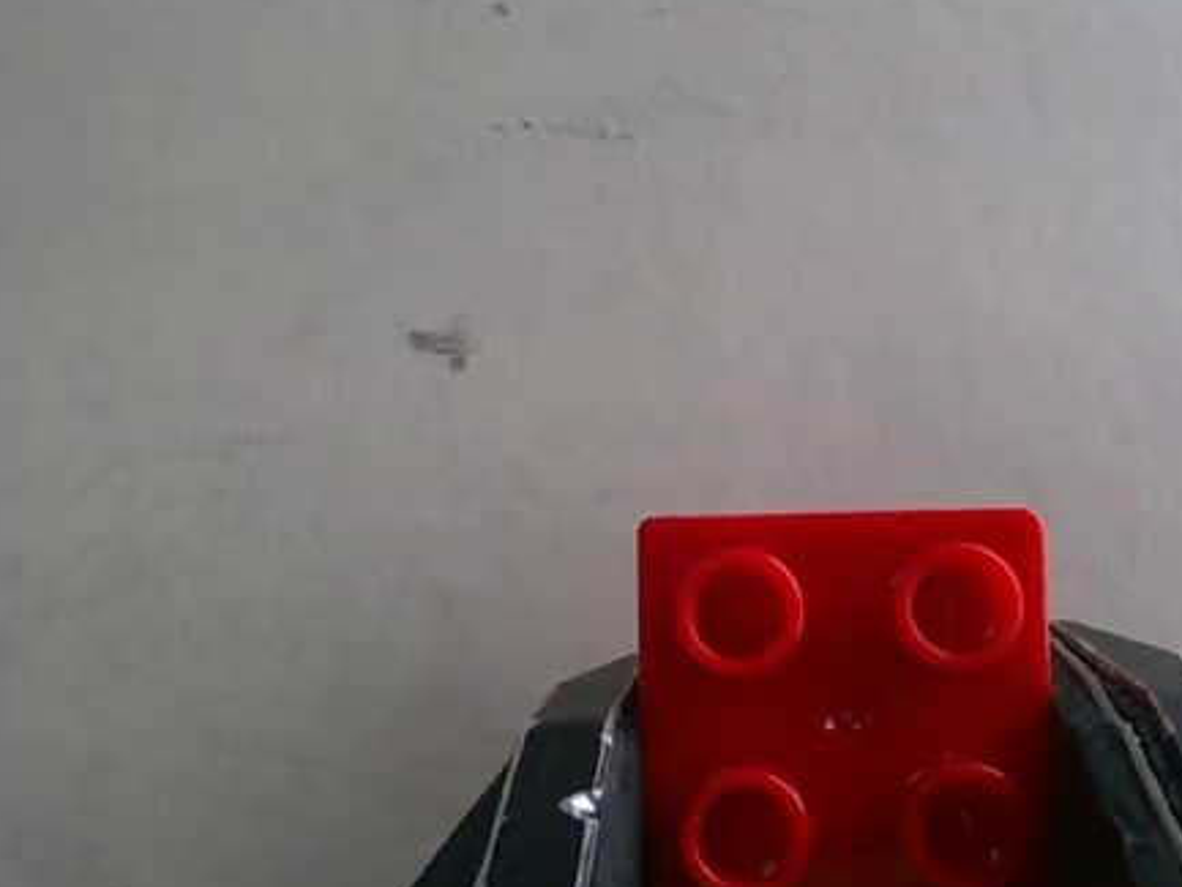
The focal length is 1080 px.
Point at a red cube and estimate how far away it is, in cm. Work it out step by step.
Location: (844, 716)
Endpoints: (643, 725), (1049, 715)
Apparent span = √((1049 - 643)² + (725 - 715)²) = 406 px
Actual span ≈ 3.0 cm
Depth = focal length × actual span / apparent span = 1080 × 3.0 / 406 = 8.0 cm
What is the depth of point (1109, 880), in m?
0.065
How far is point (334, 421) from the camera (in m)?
0.137
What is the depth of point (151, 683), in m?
0.125
